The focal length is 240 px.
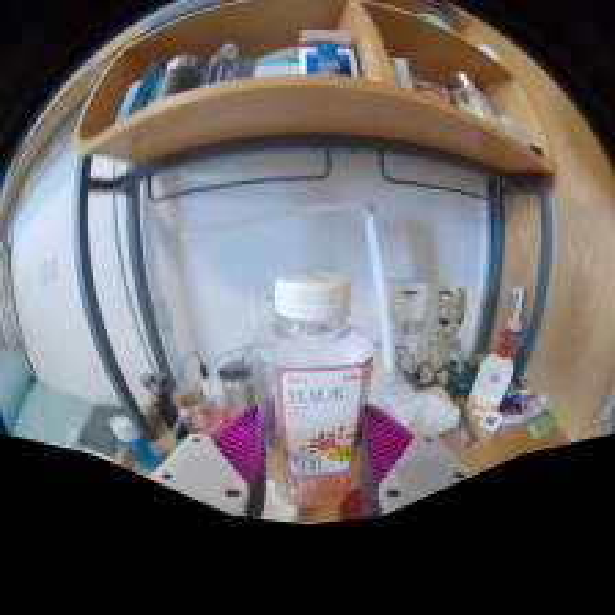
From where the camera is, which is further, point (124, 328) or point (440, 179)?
point (124, 328)

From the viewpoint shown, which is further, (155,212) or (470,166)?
(155,212)

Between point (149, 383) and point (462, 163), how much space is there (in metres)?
0.655

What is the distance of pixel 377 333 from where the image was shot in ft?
1.734

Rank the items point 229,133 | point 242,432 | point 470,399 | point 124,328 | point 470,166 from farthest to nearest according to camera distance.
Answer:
point 124,328 → point 470,399 → point 470,166 → point 229,133 → point 242,432

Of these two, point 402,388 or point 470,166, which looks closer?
point 470,166

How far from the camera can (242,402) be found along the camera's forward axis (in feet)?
1.296

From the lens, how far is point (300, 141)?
0.282m

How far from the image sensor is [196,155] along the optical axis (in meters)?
0.271

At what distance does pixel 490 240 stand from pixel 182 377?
84.9 cm

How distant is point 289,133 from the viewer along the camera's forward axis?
0.275 m

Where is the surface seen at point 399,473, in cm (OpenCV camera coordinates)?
(3.5, 6.3, 6.9)

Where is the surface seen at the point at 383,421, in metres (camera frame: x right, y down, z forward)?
(0.040, 0.062, 0.115)

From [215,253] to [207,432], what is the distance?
1.177 feet

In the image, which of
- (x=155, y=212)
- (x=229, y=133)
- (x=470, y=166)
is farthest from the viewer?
(x=155, y=212)

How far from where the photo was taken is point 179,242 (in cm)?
43.4

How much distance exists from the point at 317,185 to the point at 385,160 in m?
0.158

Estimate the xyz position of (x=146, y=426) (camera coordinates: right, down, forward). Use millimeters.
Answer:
(-311, 232, 337)

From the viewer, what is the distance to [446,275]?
501mm

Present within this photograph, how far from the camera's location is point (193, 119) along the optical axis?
0.181 metres

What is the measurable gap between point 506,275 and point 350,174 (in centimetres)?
45.9

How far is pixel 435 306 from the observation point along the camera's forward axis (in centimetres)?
38.5

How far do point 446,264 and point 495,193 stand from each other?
9.77 inches
